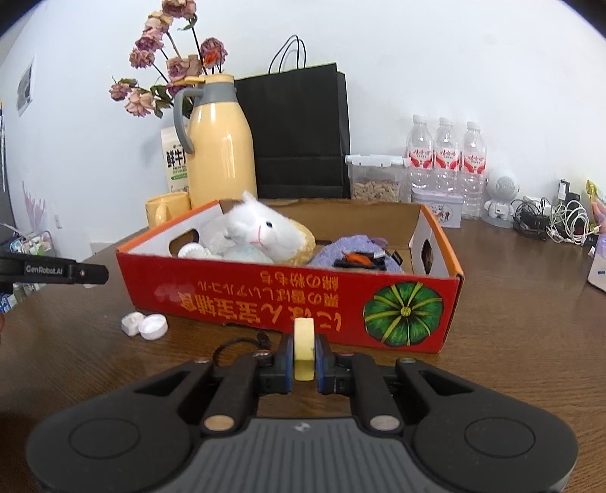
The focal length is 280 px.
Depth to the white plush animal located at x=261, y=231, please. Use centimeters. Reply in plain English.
The white plush animal located at x=261, y=231 sits 25.3 centimeters from the camera.
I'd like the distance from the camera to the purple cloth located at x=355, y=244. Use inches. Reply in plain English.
The purple cloth located at x=355, y=244 sits 12.6 inches from the camera.
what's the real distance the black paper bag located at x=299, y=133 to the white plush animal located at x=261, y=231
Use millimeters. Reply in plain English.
The distance from the black paper bag located at x=299, y=133 to the white plush animal located at x=261, y=231 is 382 millimeters.
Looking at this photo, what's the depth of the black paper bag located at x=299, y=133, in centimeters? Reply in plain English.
Along the camera's viewing axis, the black paper bag located at x=299, y=133 is 53.7 centimeters out.
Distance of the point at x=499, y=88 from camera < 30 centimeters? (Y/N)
N
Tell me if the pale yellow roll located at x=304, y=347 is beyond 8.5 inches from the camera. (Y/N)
N
